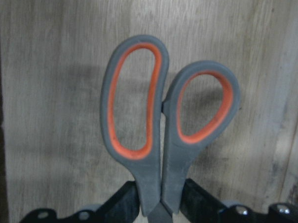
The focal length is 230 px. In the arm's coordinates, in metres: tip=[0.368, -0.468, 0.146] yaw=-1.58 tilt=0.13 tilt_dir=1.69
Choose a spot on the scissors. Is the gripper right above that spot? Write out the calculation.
Scissors: at (150, 179)
Where the gripper would land: (158, 187)
Gap right in the picture ≈ -0.003 m
Gap up in the picture ≈ 0.016 m
Picture right, in the arm's axes = (cos(yaw), sin(yaw)) = (cos(-1.58), sin(-1.58)) = (-0.009, -1.000)
Picture up, in the arm's axes = (-sin(yaw), cos(yaw)) = (1.000, -0.009)
Move = gap right × picture right + gap up × picture up = -0.003 × (-0.009, -1.000) + 0.016 × (1.000, -0.009) = (0.016, 0.003) m
Goal = tip + move = (0.368, -0.468) + (0.016, 0.003) = (0.384, -0.465) m
Distance to move = √(0.016² + 0.003²) = 0.016 m
Lined up (within 0.02 m)? 0.016 < 0.02, so yes
